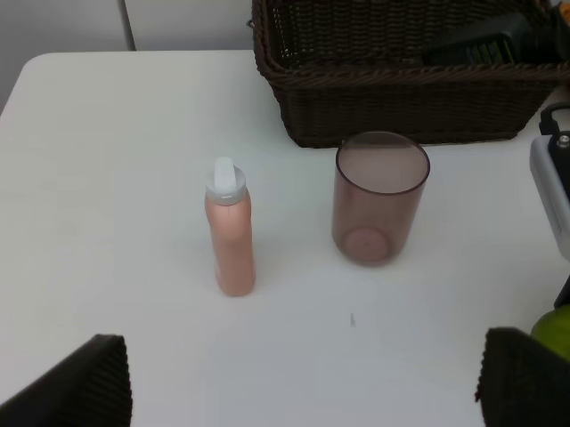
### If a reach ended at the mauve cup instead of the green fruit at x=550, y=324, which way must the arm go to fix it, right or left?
right

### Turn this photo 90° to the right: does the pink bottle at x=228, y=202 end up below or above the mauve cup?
above

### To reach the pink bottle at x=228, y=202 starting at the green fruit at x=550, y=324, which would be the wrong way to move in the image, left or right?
right

